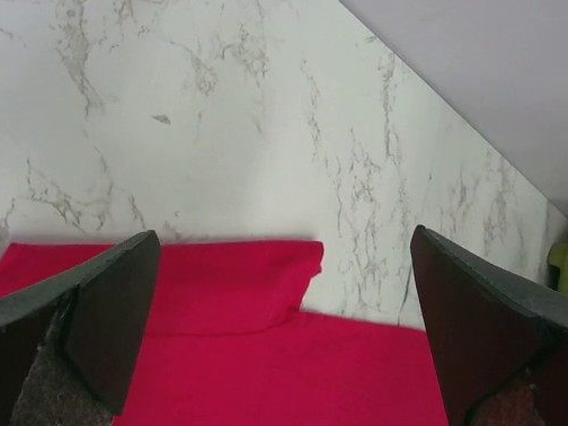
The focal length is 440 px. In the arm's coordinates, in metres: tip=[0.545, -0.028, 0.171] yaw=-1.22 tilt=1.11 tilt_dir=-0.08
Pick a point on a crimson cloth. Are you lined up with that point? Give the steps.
Crimson cloth: pixel (242, 373)
Spot straight below the gripper: (125, 232)
Offset right in the picture ~ 0.087 m
Offset up in the picture ~ -0.103 m
Picture right, in the arm's axes = (cos(yaw), sin(yaw)) = (cos(-1.22), sin(-1.22)) = (0.344, -0.939)
Picture up, in the arm's axes = (-sin(yaw), cos(yaw)) = (0.939, 0.344)
Move = offset right * picture right + offset up * picture up = 0.087 * (0.344, -0.939) + (-0.103) * (0.939, 0.344) = (-0.067, -0.117) m
Target = tip + move = (0.545, -0.028) + (-0.067, -0.117) = (0.478, -0.145) m
Distance to move = sqrt((-0.067)**2 + (-0.117)**2) = 0.135 m
Lined up (within 0.02 m)? 0.135 >= 0.02, so no
